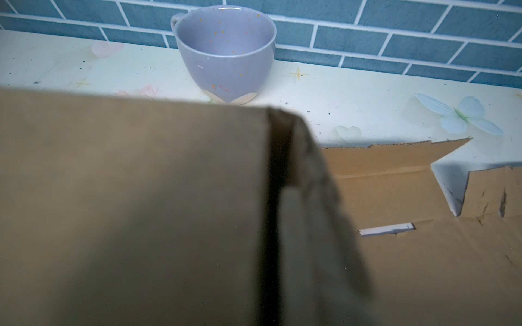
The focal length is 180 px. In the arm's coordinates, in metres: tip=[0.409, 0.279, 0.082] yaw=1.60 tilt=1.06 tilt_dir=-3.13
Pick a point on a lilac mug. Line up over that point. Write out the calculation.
Lilac mug: pixel (226, 47)
Spot straight below the gripper: (261, 285)
Offset right in the picture ≈ -0.053 m
Offset up in the picture ≈ 0.284 m
Picture right, in the arm's axes = (cos(yaw), sin(yaw)) = (cos(1.60), sin(1.60)) = (-0.029, 1.000)
Picture up, in the arm's axes = (-sin(yaw), cos(yaw)) = (-1.000, -0.029)
Move = offset right × picture right + offset up × picture up = -0.053 × (-0.029, 1.000) + 0.284 × (-1.000, -0.029) = (-0.282, -0.061) m
Target = tip + move = (0.409, 0.279) + (-0.282, -0.061) = (0.127, 0.218) m
Length of the move = √((-0.282)² + (-0.061)²) = 0.289 m
Already lined up (within 0.02 m)? 0.289 ≥ 0.02, so no
